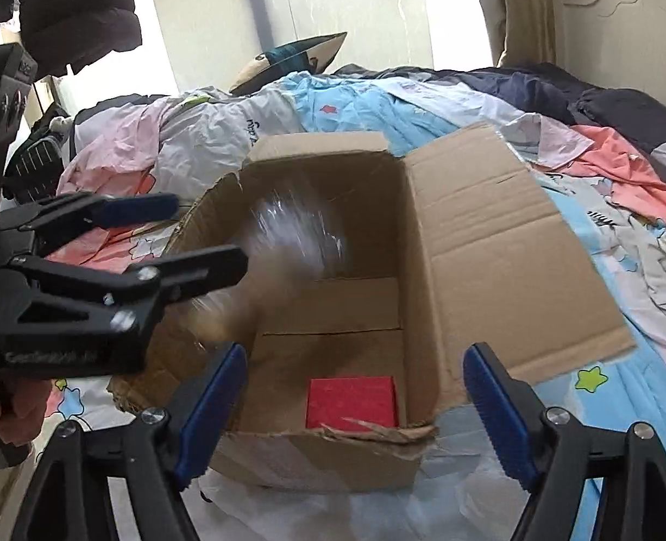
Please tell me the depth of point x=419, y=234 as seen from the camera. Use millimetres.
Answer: approximately 192mm
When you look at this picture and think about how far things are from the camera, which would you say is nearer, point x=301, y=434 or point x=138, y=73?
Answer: point x=301, y=434
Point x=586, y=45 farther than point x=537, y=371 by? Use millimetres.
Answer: approximately 720mm
